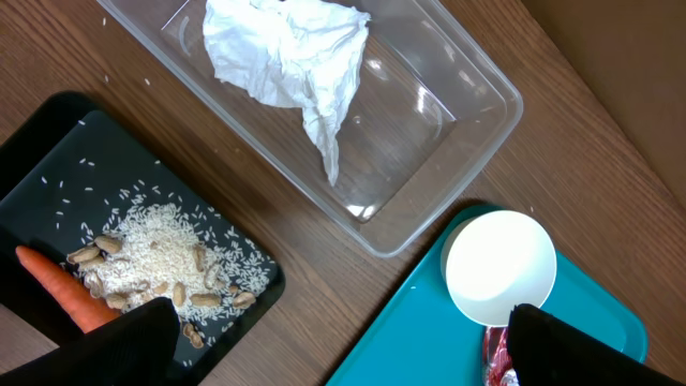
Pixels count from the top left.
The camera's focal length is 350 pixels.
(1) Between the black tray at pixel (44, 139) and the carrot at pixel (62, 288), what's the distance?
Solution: 142 mm
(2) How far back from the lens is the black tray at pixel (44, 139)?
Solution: 323 mm
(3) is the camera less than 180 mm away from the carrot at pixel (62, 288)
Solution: no
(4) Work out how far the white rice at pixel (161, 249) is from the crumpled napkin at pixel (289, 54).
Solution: 232 mm
